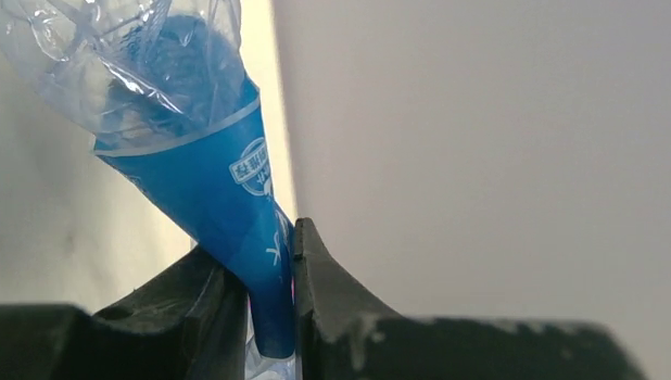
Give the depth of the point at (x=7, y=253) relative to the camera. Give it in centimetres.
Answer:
14.8
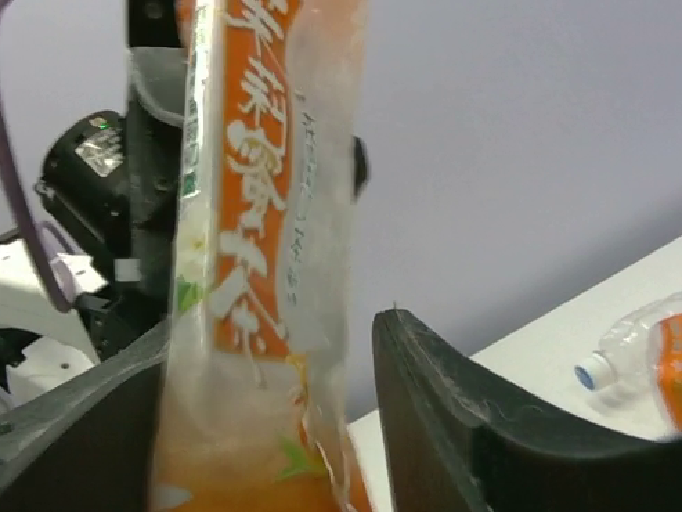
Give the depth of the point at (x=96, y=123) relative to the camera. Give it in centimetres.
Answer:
30.7
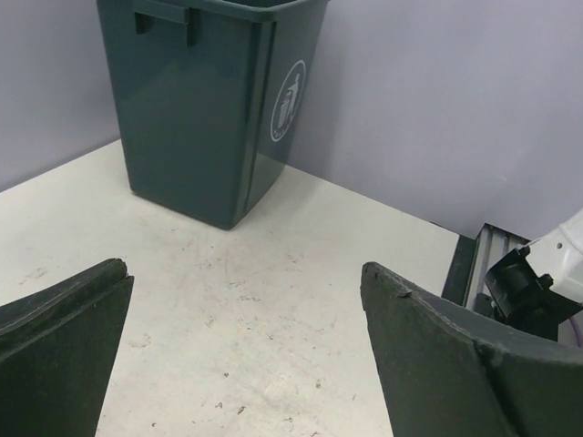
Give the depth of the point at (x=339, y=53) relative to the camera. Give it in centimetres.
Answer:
75.8
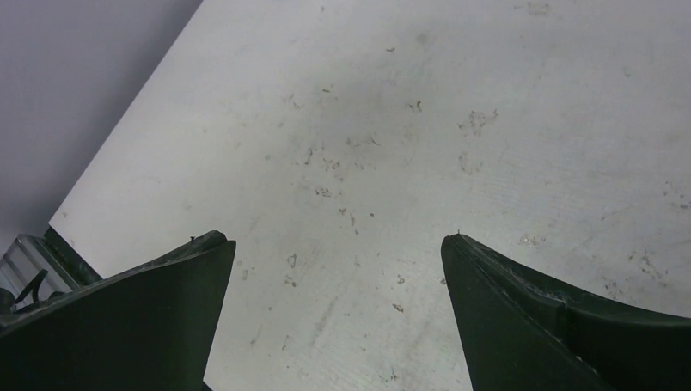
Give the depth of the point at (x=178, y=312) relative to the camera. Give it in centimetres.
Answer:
10.2
